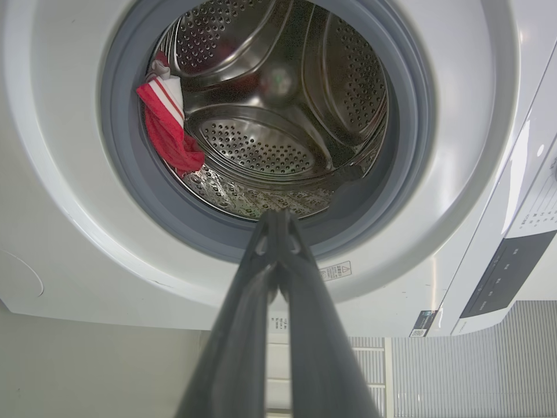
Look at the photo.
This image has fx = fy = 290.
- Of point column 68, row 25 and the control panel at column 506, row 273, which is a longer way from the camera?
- The control panel at column 506, row 273.
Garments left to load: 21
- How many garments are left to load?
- 21 garments
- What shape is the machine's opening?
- round
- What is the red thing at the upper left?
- a piece of red fabric
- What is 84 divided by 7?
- 12
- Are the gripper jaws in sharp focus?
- No, the gripper jaws look blurry.
